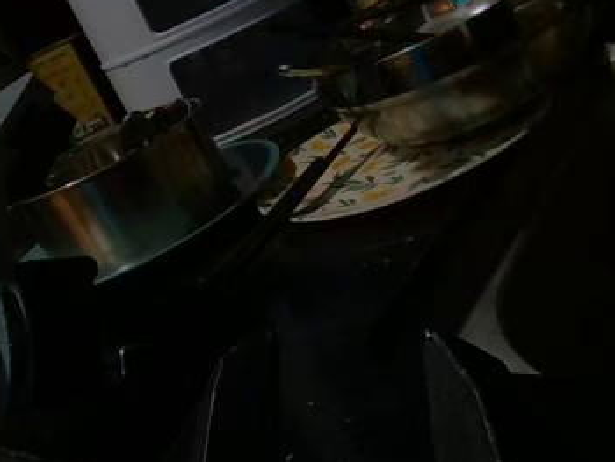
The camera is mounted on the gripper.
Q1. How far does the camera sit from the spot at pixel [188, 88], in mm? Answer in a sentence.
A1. In this image, the depth of the spot at pixel [188, 88] is roughly 613 mm.

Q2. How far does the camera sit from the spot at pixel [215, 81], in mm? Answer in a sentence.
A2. In this image, the depth of the spot at pixel [215, 81] is roughly 613 mm.

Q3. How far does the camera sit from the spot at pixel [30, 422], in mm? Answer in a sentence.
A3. In this image, the depth of the spot at pixel [30, 422] is roughly 319 mm.

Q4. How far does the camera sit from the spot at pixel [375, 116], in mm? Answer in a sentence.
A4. In this image, the depth of the spot at pixel [375, 116] is roughly 399 mm.

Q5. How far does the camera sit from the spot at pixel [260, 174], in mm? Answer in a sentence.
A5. In this image, the depth of the spot at pixel [260, 174] is roughly 492 mm.

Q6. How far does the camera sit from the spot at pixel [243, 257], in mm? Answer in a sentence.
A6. In this image, the depth of the spot at pixel [243, 257] is roughly 381 mm.

